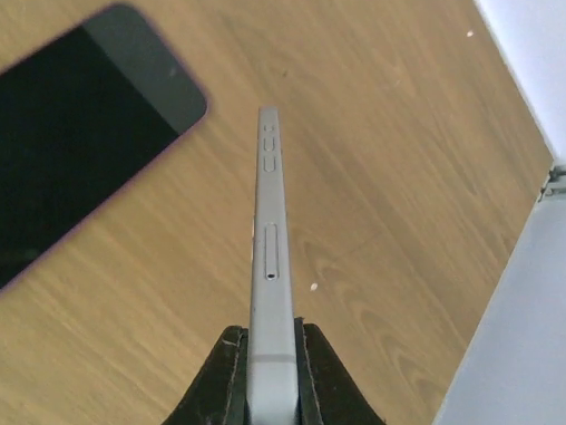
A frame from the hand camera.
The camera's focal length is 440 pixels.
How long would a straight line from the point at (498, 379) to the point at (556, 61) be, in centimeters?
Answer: 30.6 cm
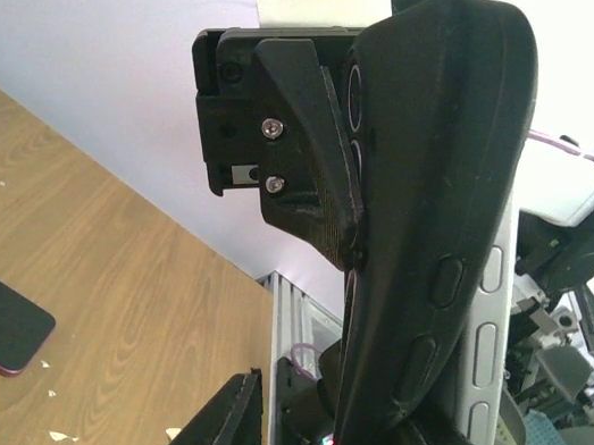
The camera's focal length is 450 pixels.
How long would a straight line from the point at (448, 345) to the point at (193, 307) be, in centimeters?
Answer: 54.4 cm
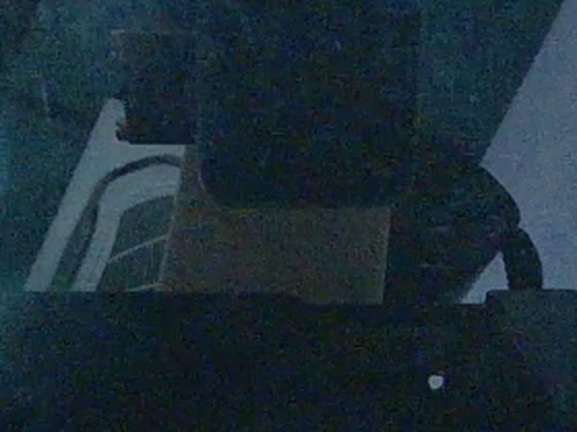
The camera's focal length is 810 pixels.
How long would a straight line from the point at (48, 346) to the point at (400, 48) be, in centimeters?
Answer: 4.7 cm
